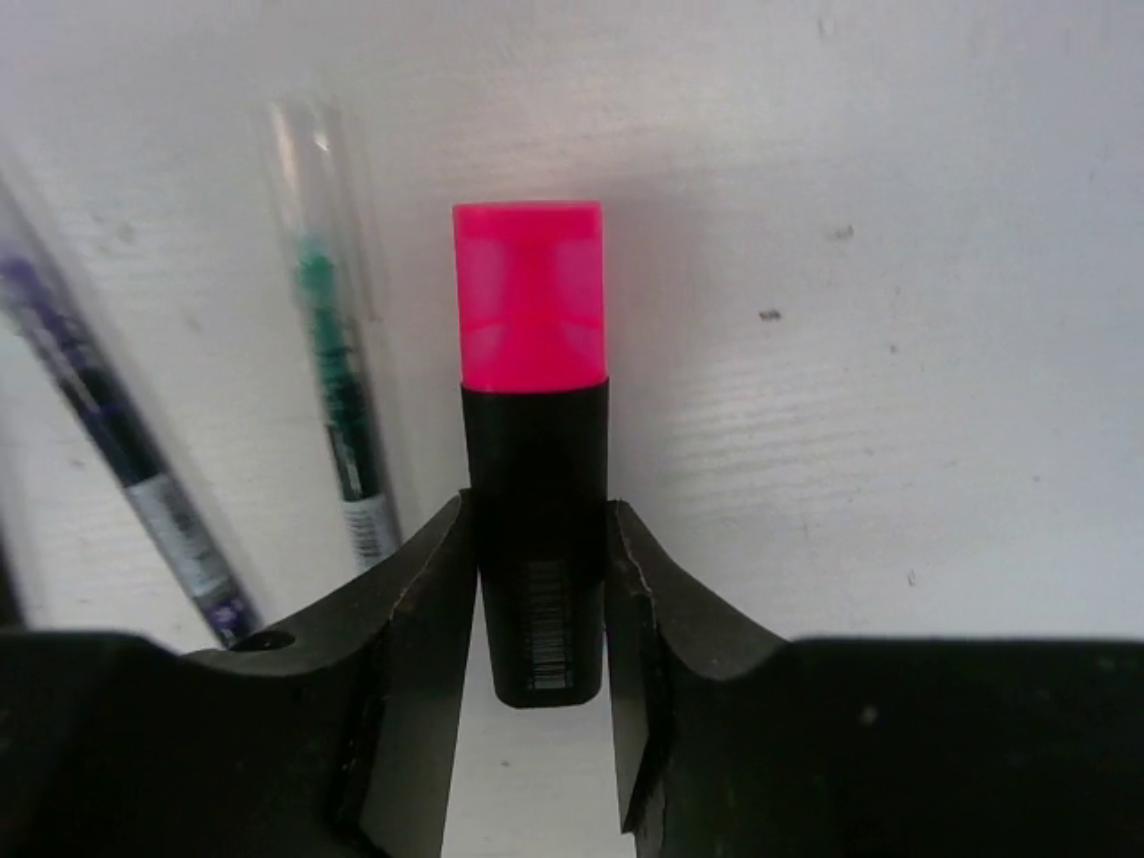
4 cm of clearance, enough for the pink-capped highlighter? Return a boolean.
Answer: True
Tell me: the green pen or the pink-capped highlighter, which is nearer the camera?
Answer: The pink-capped highlighter
